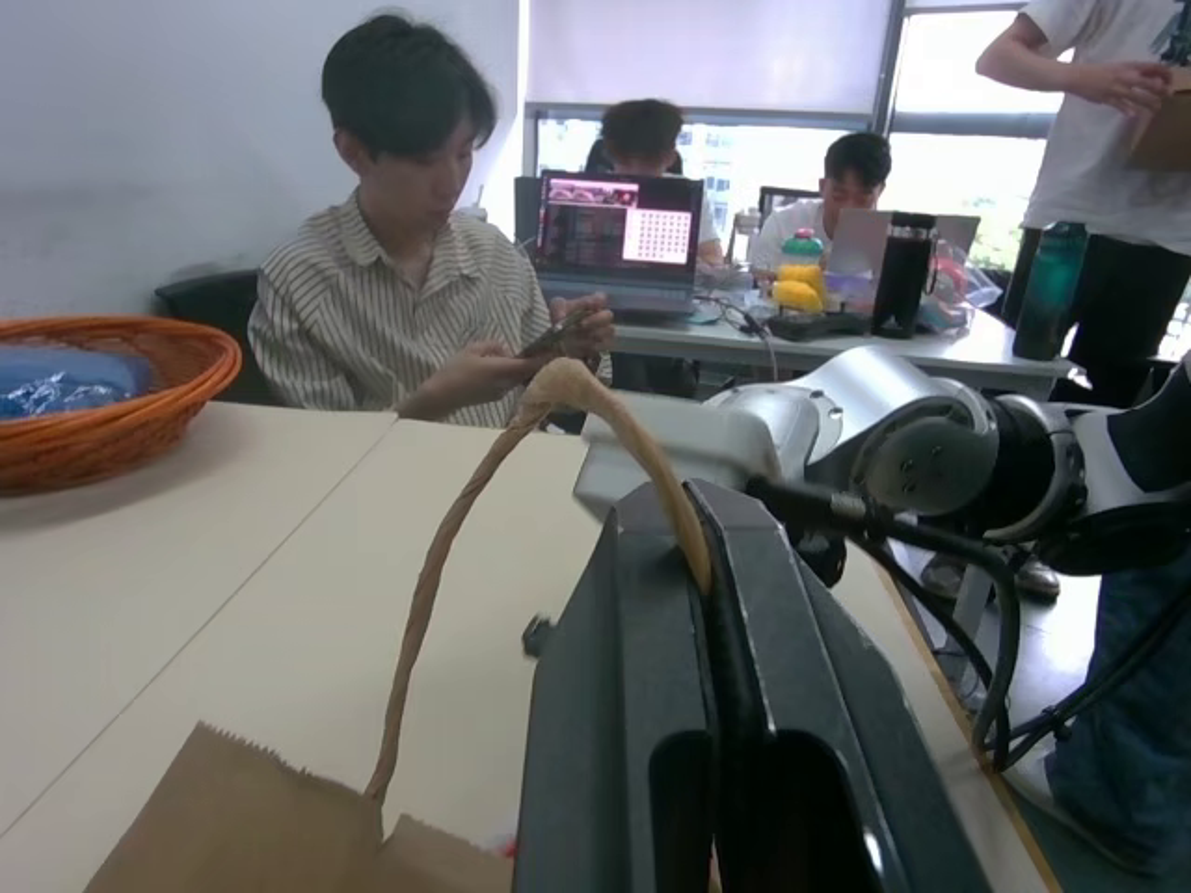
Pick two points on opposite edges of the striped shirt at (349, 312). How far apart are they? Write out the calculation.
True span ≈ 38.6 cm
Opposite edges: (255, 355), (508, 241)
Span in pixels = sqrt((508 - 255)^2 + (355 - 241)^2) = 277 px
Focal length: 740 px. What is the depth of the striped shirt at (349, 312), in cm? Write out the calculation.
Depth = focal length * true span / span in pixels = 740 * 38.6 / 277 = 103.1 cm
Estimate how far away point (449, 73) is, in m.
0.86
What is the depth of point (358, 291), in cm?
95.9
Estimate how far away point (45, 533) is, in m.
0.50
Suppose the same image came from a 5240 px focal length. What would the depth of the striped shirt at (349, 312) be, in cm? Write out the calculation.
Depth = focal length * true span / span in pixels = 5240 * 38.6 / 277 = 730.2 cm
